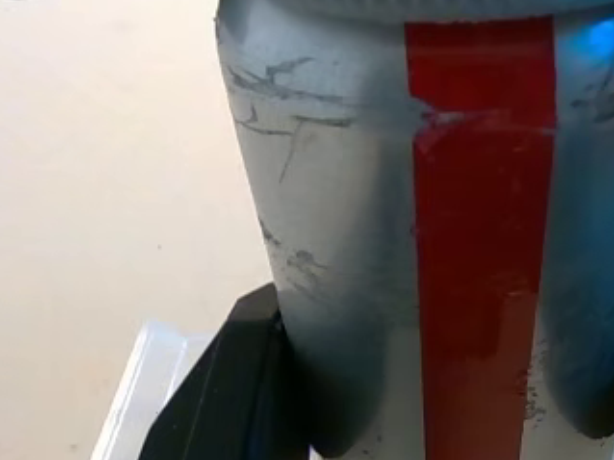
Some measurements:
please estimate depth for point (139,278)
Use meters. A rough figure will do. 0.33
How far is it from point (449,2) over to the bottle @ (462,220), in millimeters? 24
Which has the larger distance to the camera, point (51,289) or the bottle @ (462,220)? point (51,289)
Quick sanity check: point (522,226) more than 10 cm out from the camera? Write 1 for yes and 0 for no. 0
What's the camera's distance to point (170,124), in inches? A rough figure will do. 17
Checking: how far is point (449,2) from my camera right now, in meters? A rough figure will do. 0.07
